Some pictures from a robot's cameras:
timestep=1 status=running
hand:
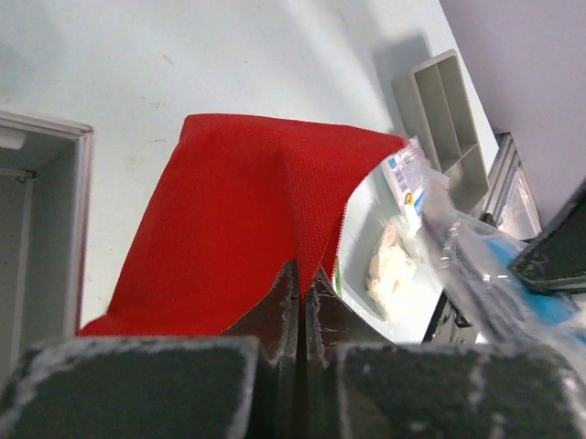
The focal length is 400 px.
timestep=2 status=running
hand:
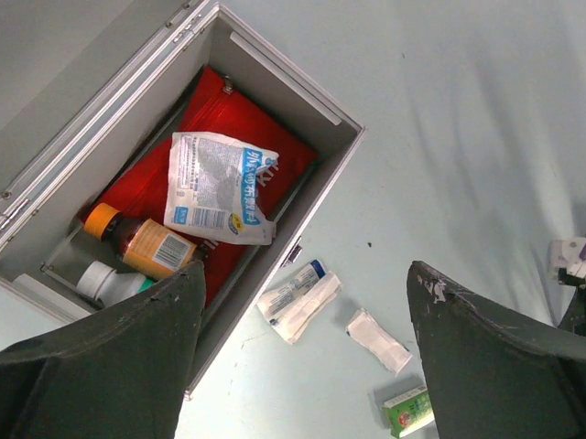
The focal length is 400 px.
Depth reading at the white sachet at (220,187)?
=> 346 mm
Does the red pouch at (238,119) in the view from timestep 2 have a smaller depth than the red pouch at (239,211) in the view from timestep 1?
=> no
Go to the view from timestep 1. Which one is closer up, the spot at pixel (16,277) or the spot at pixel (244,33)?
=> the spot at pixel (16,277)
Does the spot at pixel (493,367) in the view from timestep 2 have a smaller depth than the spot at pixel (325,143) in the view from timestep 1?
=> yes
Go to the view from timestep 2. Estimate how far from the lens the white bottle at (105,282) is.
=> 333 mm
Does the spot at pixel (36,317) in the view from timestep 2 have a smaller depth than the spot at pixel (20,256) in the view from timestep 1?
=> no
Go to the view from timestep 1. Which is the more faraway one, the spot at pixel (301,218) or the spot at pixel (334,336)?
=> the spot at pixel (301,218)
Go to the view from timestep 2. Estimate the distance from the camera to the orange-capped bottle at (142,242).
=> 330 mm
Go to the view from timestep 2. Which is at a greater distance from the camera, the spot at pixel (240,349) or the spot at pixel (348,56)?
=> the spot at pixel (348,56)
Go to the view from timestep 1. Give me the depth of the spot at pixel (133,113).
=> 297 mm
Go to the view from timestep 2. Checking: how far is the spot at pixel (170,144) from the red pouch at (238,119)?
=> 65 mm
